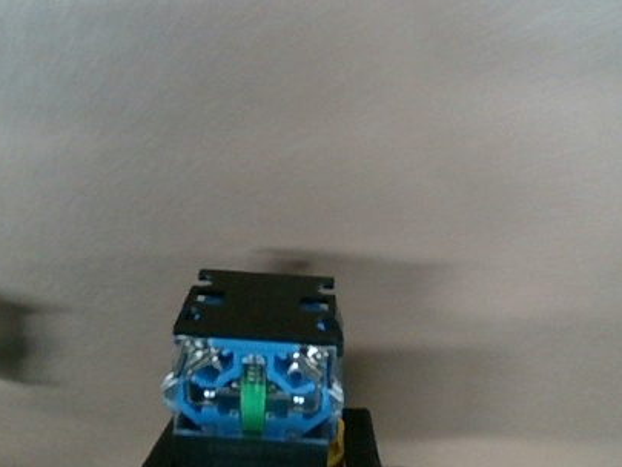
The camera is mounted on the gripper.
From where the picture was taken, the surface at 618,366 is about 6 in away.
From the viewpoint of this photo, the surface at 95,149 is 6 in away.
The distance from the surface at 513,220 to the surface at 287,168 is 2 in.
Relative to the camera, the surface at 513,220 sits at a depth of 6 in.
